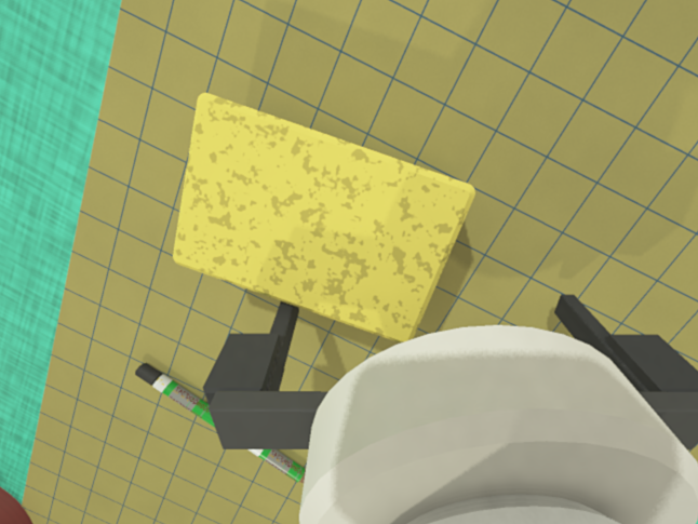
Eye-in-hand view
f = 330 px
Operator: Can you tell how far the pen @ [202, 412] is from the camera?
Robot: 18.4 cm.
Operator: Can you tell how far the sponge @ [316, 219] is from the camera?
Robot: 10.7 cm.
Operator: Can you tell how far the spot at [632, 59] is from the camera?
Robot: 11.3 cm.
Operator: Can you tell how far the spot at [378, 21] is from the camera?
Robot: 12.3 cm.
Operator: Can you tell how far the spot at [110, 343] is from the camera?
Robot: 18.8 cm.
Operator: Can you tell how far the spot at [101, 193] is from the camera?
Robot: 16.2 cm.
